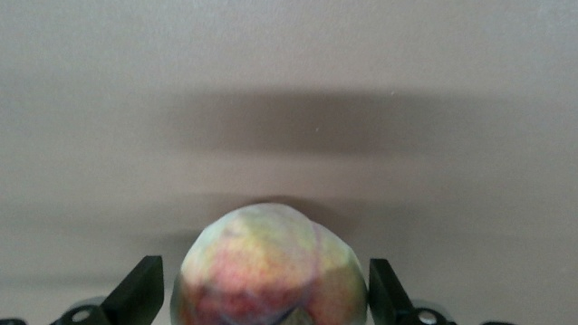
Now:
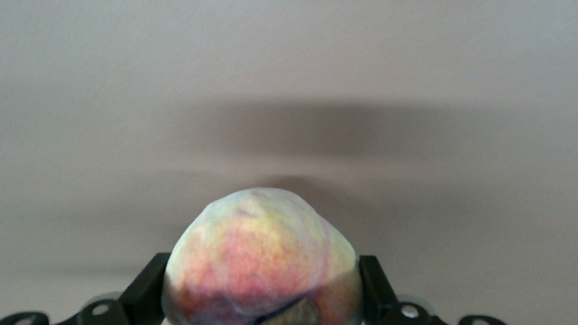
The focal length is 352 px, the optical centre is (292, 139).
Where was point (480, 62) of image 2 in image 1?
[567, 5]
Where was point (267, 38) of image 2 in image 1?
out of view
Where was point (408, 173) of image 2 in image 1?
[472, 141]
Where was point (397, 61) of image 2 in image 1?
[466, 4]
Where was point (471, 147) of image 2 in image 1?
[548, 110]
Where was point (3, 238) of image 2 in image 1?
out of view
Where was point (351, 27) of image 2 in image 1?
out of view
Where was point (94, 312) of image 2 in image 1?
on the gripper
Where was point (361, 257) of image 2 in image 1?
on the gripper
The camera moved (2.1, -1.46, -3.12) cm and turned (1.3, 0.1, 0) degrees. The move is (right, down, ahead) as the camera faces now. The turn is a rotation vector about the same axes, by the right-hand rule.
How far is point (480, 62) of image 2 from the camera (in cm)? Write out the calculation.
Match in image 1: (567, 5)
Lens distortion: small
With the camera's turn undone = (567, 5) rotated by (-1.3, -0.1, 0) degrees = (564, 14)
Parallax in x = 564 - 480 = 84 px
Pixels from centre = 564 - 292 = 272 px
Depth = (focal length · move right - pixels from centre · move ahead) / parallax = (352 · 2.1 - 272 · (-3.12)) / 84 = (739.2 - (-848.64)) / 84 = 1587.84 / 84 = 18.9 cm
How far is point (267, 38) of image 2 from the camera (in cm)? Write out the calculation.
Match in image 1: out of view, so can't triangulate
Depth by eye ≈ 18.3 cm
